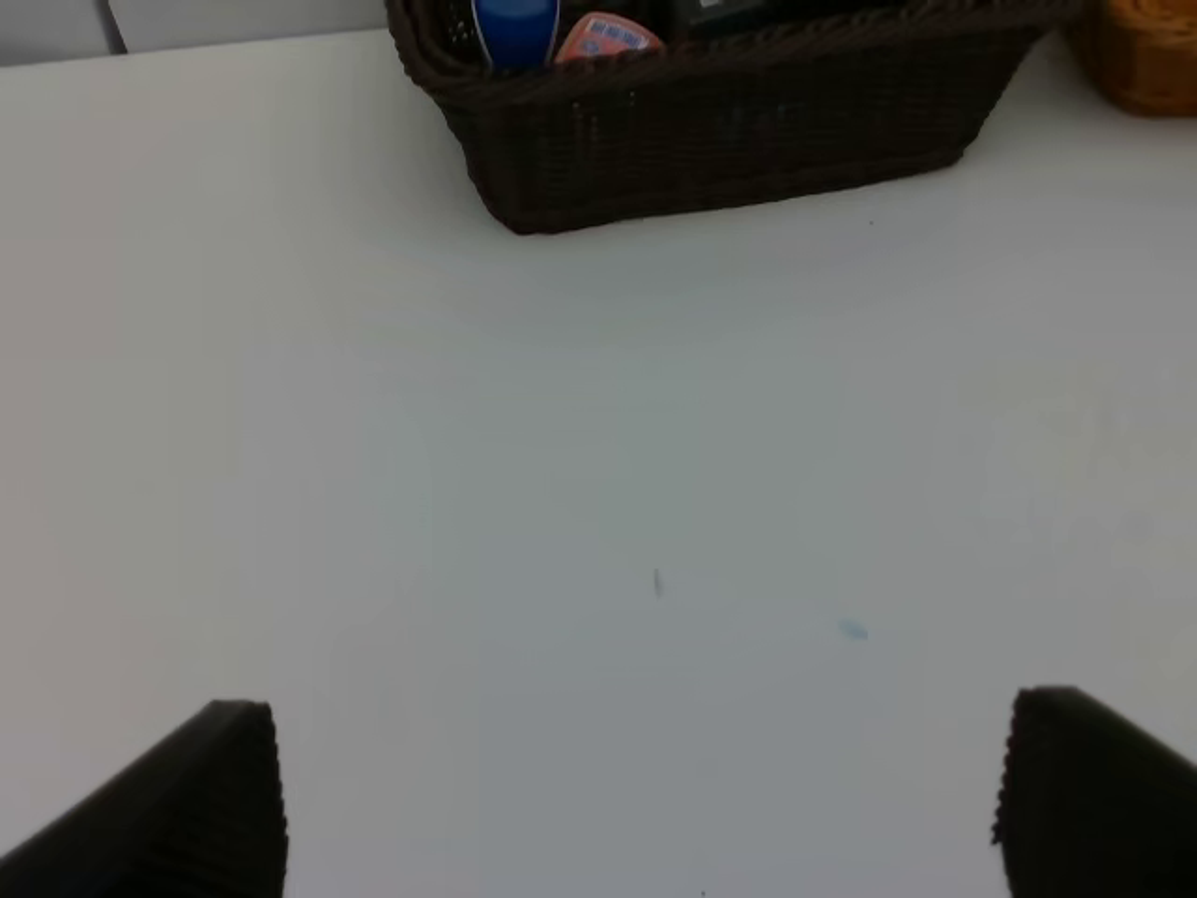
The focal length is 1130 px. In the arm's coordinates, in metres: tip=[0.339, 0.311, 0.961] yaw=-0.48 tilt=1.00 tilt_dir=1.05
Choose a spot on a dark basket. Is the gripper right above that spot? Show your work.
Dark basket: at (749, 131)
Where the gripper would land: below the picture
Offset right in the picture ~ 0.068 m
Offset up in the picture ~ 0.327 m
Picture right, in the arm's axes = (cos(yaw), sin(yaw)) = (cos(-0.48), sin(-0.48)) = (0.887, -0.462)
Picture up, in the arm's axes = (-sin(yaw), cos(yaw)) = (0.462, 0.887)
Move = offset right * picture right + offset up * picture up = 0.068 * (0.887, -0.462) + 0.327 * (0.462, 0.887) = (0.211, 0.259) m
New position = tip + move = (0.339, 0.311) + (0.211, 0.259) = (0.550, 0.570) m
Length of the move = sqrt(0.211**2 + 0.259**2) = 0.334 m
Lined up (within 0.02 m)? 0.334 >= 0.02, so no
